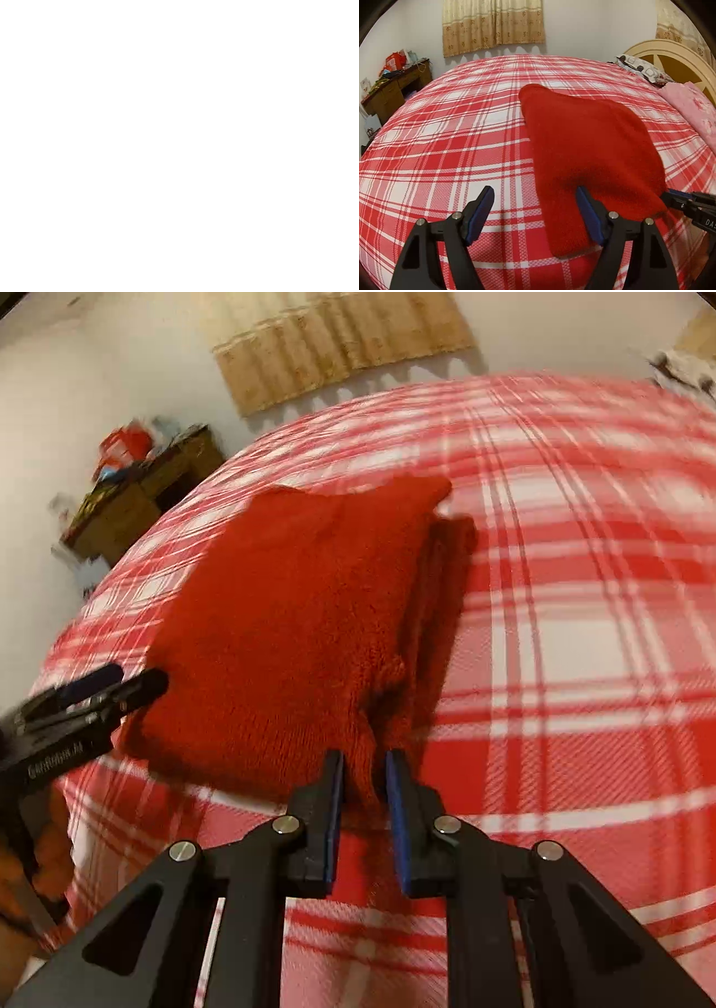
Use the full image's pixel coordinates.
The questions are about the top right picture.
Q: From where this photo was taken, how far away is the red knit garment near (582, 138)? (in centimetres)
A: I'd say 14.7 centimeters.
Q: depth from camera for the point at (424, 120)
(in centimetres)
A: 26.8 centimeters or so.
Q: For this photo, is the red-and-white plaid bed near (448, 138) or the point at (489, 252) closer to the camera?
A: The point at (489, 252) sits closer.
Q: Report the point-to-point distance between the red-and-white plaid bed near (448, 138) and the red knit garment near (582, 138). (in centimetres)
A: ~22.2 centimeters
